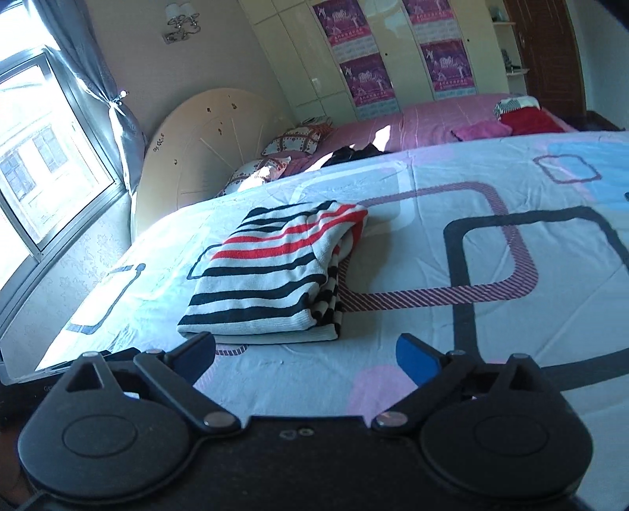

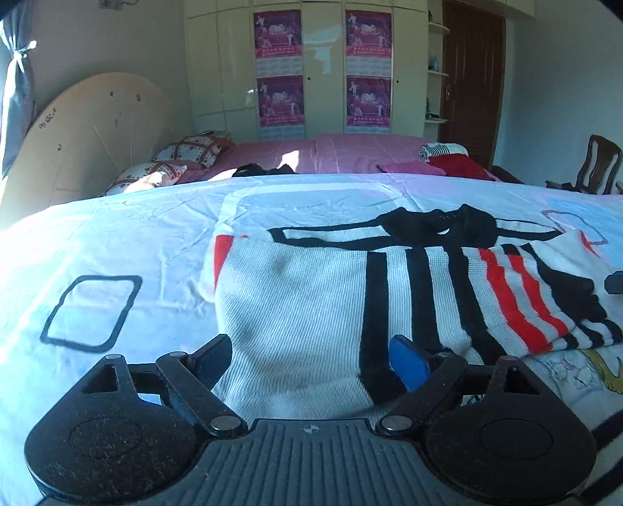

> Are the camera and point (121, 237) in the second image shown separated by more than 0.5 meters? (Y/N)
N.
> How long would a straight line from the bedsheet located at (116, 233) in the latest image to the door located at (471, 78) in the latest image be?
3.492 meters or so.
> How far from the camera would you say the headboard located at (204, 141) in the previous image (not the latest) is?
It's roughly 1.531 meters from the lens.
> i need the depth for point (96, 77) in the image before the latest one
Estimated at 0.850 meters.
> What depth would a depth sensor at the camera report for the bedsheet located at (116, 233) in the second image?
The camera is 0.340 meters from the bedsheet located at (116, 233) in the second image.
